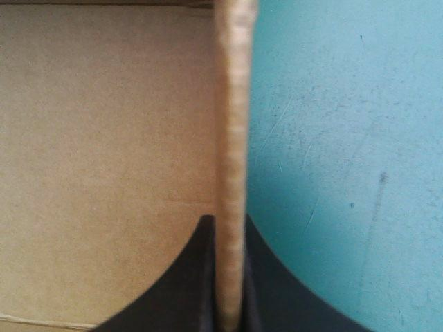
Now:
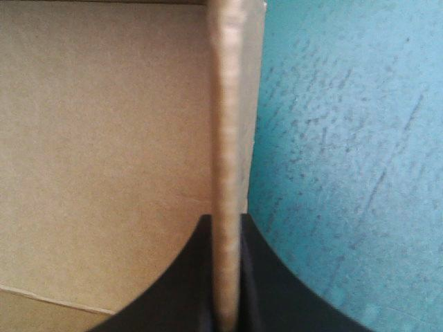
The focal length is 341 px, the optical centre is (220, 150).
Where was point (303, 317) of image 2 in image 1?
on the gripper
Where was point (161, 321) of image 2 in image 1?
on the gripper
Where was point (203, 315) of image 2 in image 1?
on the gripper
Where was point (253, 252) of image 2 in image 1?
on the gripper
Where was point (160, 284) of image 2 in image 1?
on the gripper
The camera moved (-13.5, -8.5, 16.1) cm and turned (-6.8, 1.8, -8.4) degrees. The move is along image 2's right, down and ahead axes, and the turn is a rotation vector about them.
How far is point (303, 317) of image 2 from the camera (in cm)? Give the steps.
Same point in image 1: it moves with the camera, so can't triangulate
Estimated depth ≈ 6.3 cm
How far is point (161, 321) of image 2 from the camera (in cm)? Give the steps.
Same point in image 1: it moves with the camera, so can't triangulate
Estimated depth ≈ 6.1 cm
